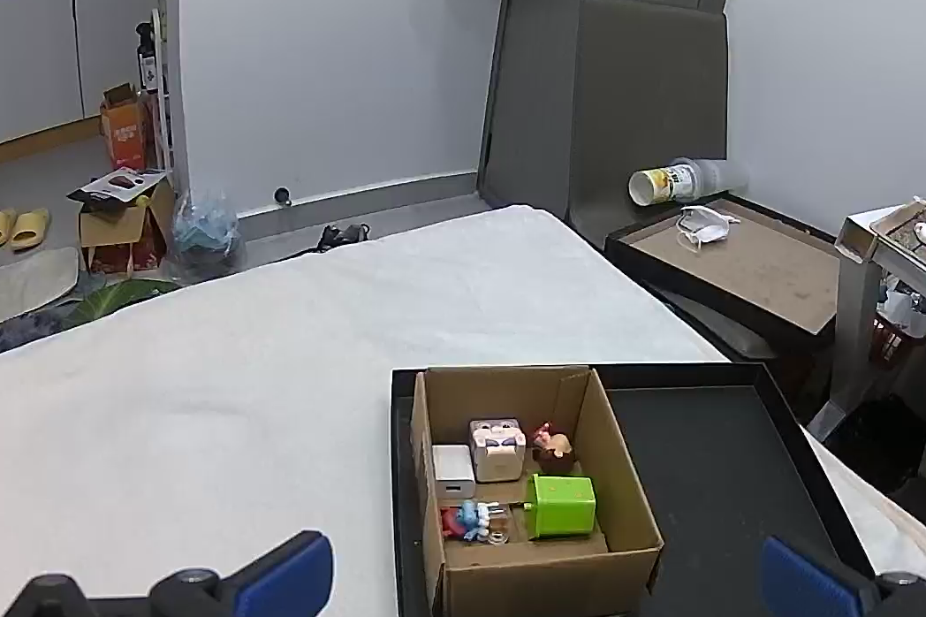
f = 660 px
Of the two, the blue-and-red toy at <470, 521> and the mask at <702, 227>, which is closest to the camera?
blue-and-red toy

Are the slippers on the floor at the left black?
No, they're yellow.

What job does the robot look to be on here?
It looks like it's packing or unpacking small toys and items in a cardboard box.

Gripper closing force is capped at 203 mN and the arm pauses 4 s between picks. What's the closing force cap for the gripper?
203 mN

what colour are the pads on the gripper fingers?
Blue

